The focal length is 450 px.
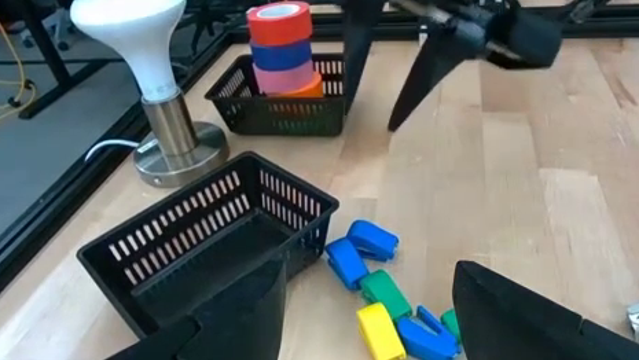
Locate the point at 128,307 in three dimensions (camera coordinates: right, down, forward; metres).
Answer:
(-0.130, 0.087, 0.300)

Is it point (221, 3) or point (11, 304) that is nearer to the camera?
point (11, 304)

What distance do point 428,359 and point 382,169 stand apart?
0.209 metres

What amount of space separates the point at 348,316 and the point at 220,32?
1.956ft

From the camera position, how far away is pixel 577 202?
0.369 meters

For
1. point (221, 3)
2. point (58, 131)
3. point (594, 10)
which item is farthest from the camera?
point (221, 3)

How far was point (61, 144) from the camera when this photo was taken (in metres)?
2.472

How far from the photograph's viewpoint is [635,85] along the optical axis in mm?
507

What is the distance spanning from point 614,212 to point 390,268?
0.192 metres

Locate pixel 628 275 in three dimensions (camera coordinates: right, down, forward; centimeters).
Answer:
(22.0, 6.8, 30.7)

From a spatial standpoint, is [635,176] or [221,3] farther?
[221,3]

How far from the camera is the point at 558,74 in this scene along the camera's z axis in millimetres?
550

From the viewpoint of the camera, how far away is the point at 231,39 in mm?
761

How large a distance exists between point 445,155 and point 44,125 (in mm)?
2876

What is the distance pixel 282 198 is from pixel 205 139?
0.162 metres

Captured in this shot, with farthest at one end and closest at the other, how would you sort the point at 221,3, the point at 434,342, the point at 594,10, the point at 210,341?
the point at 221,3
the point at 594,10
the point at 434,342
the point at 210,341

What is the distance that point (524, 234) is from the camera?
34.9cm

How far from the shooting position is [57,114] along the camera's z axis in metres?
2.793

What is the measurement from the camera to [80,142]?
2.460m

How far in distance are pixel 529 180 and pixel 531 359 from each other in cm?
36.5

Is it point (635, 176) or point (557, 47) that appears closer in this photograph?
point (557, 47)

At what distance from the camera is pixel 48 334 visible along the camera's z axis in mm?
330

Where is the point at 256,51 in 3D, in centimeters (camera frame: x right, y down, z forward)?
(-6.5, -13.1, 46.3)
